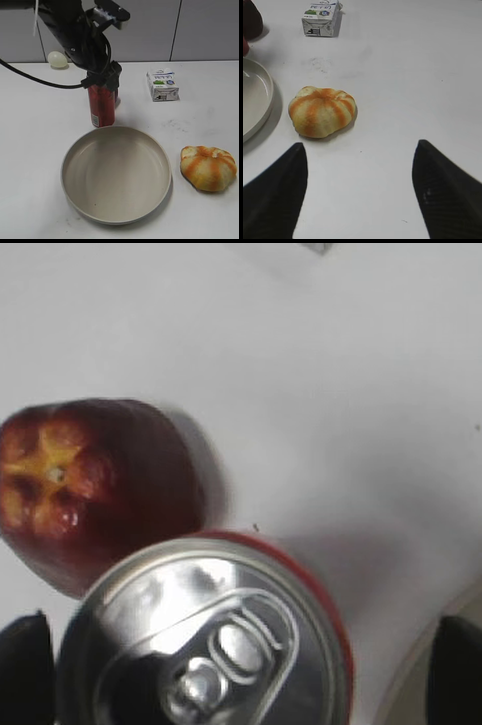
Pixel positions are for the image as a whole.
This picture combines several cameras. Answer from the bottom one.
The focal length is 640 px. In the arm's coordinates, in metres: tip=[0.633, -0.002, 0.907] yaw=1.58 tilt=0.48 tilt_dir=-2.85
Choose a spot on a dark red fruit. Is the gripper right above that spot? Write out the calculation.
Dark red fruit: pixel (94, 492)
Going straight down, the gripper lands at: (280, 616)
Offset right in the picture ≈ -0.052 m
Offset up in the picture ≈ 0.039 m
Picture right, in the arm's axes = (cos(yaw), sin(yaw)) = (cos(1.58), sin(1.58)) = (-0.009, 1.000)
Picture up, in the arm's axes = (-sin(yaw), cos(yaw)) = (-1.000, -0.009)
Move = offset right × picture right + offset up × picture up = -0.052 × (-0.009, 1.000) + 0.039 × (-1.000, -0.009) = (-0.039, -0.052) m
Target = tip + move = (0.633, -0.002) + (-0.039, -0.052) = (0.594, -0.054) m
Length of the move = √((-0.039)² + (-0.052)²) = 0.065 m
Lined up (within 0.02 m)? 0.065 ≥ 0.02, so no
